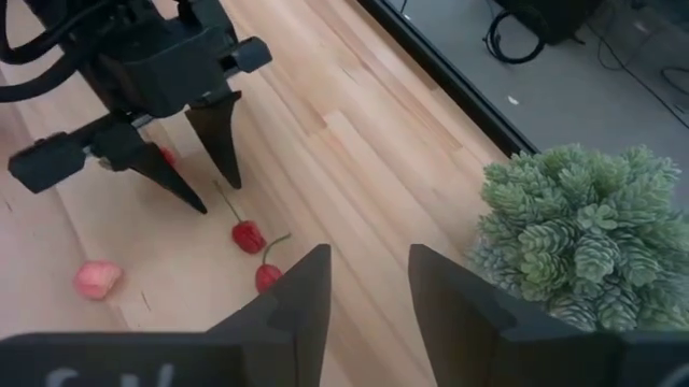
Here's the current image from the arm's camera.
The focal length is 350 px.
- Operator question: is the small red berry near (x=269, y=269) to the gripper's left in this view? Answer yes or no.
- Yes.
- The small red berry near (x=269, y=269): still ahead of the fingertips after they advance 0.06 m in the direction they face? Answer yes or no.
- Yes.
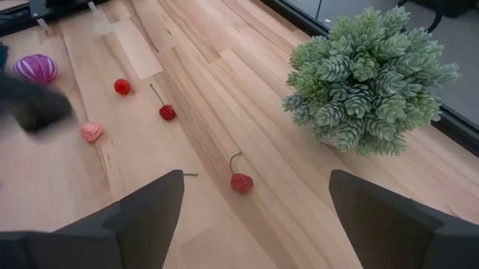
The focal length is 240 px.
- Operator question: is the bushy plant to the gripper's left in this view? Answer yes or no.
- No.
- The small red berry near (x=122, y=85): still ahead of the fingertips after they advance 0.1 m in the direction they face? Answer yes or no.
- Yes.
